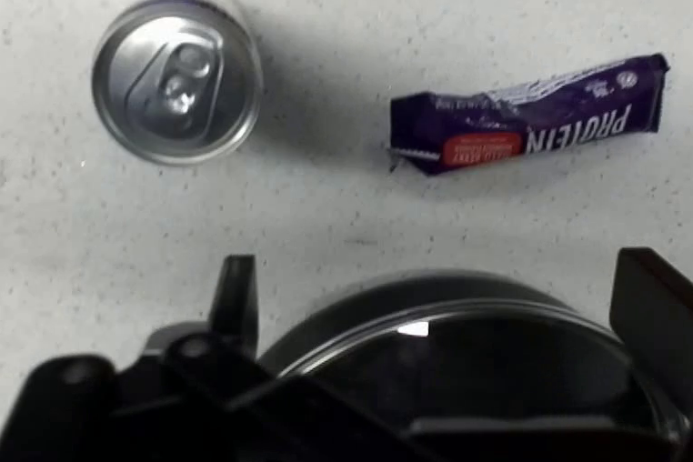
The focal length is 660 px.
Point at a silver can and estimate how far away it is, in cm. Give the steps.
Pixel: (177, 80)
Edge pixels: (95, 105), (255, 47)
Apparent size = √((255 - 95)² + (105 - 47)²) = 170 px
Real size ≈ 5.5 cm
Distance from the camera = focal length × real size / apparent size = 660 × 5.5 / 170 = 21.4 cm
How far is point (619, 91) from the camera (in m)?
0.33
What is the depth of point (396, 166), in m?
0.35
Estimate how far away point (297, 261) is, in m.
0.36
